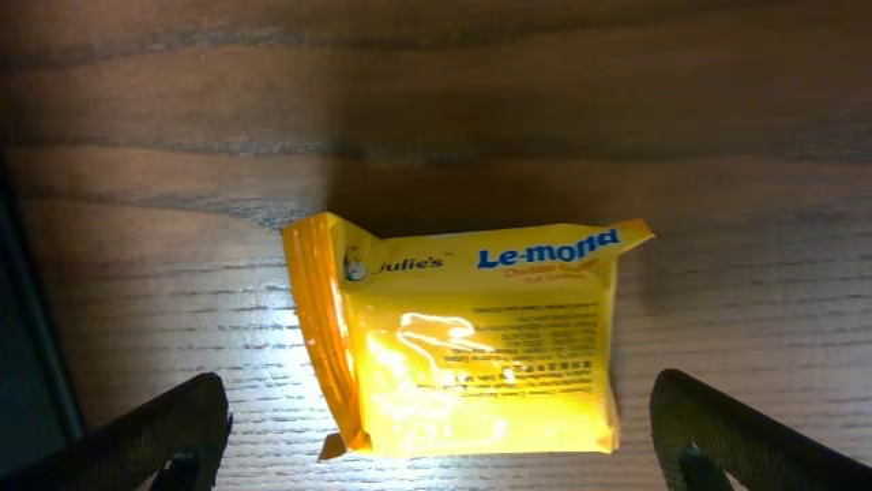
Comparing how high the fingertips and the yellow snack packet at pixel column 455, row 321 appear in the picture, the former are lower.
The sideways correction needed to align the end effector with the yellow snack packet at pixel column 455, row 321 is 0.5 centimeters right.
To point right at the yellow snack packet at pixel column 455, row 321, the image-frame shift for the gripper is up.
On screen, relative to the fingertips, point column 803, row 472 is lower.
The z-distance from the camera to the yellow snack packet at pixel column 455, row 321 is 8.9 centimeters.
